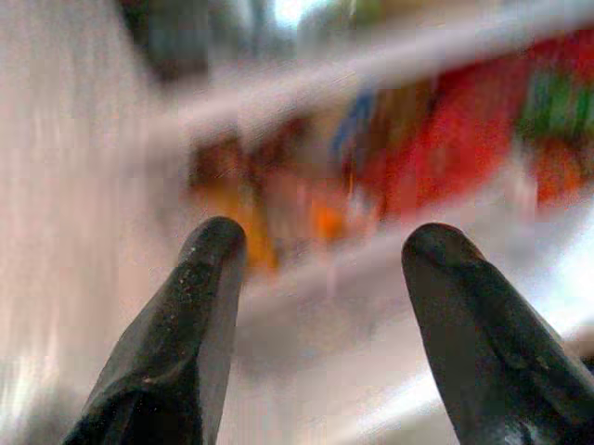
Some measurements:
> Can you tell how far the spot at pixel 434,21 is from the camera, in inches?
9.1 in
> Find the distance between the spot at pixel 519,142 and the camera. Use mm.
358 mm
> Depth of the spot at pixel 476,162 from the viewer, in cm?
35.4 cm
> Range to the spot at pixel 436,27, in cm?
23.2 cm
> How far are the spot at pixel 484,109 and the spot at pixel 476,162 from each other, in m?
0.048 m
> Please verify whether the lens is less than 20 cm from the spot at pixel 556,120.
no
